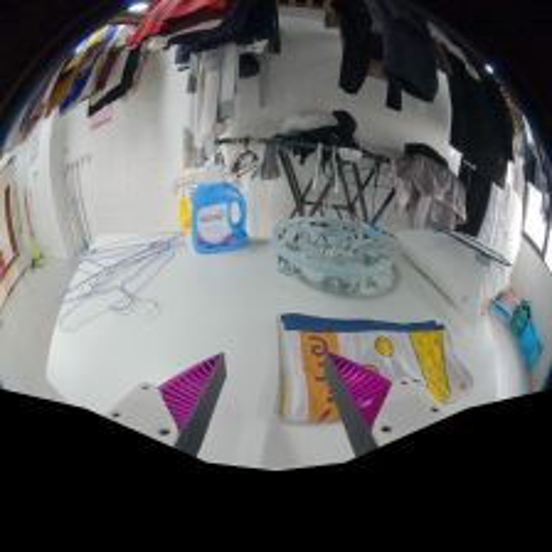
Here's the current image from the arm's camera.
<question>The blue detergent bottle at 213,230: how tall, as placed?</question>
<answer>20.5 cm</answer>
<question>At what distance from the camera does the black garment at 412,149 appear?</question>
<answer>98.8 cm</answer>
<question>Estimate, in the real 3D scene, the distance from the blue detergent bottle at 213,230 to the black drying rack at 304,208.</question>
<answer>107.9 cm</answer>
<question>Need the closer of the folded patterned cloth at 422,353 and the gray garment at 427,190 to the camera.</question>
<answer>the folded patterned cloth</answer>
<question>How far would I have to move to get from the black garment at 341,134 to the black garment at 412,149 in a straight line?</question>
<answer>49.5 cm</answer>
